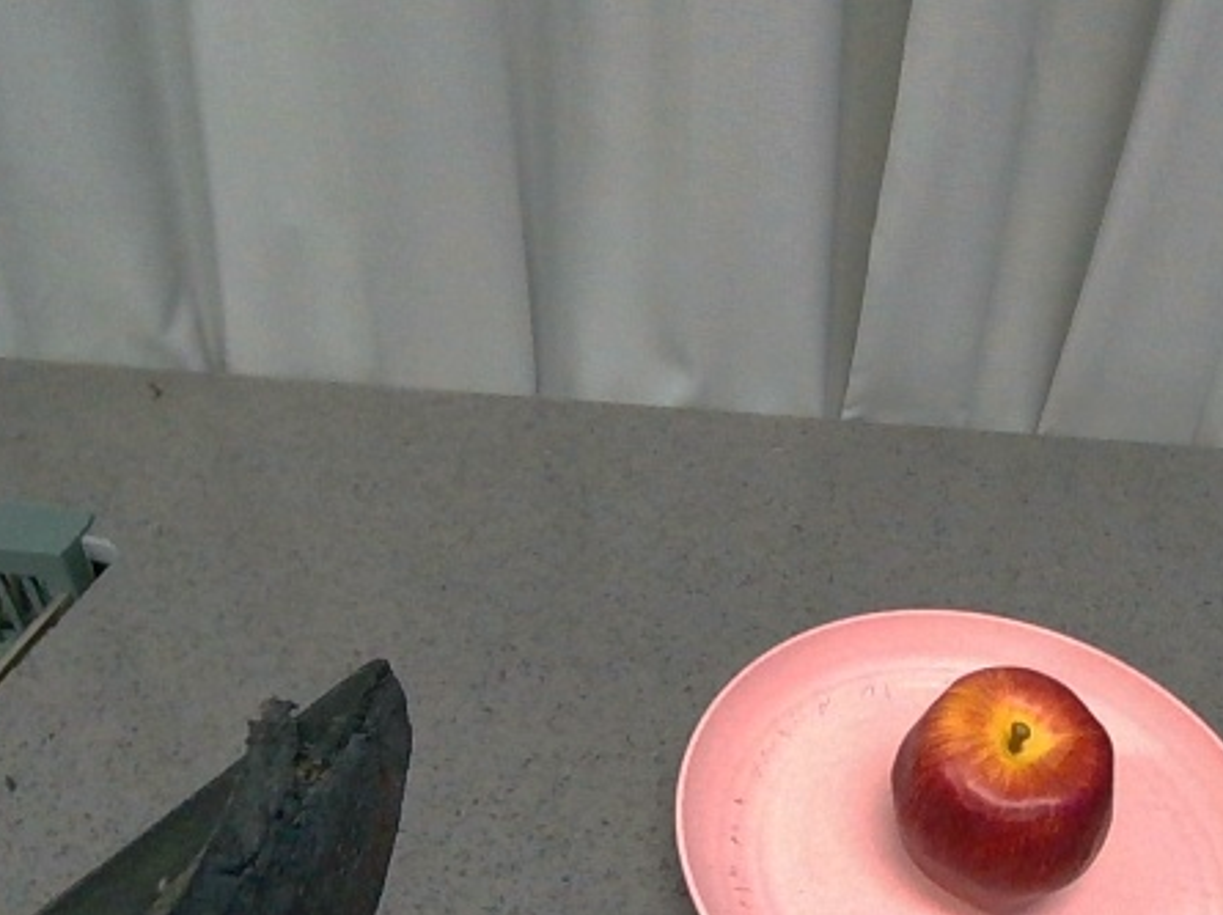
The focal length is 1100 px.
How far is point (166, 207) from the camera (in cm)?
68.9
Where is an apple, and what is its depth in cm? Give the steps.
Pixel: (1007, 762)
Edge pixels: (922, 872), (1087, 707)
Size in pixels = √((1087 − 922)² + (872 − 707)²) = 233 px
Actual size ≈ 8.2 cm
Distance from the camera = focal length × actual size ÷ size in pixels = 1100 × 8.2 ÷ 233 = 38.7 cm
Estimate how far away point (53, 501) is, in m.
0.604
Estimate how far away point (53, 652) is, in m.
0.505
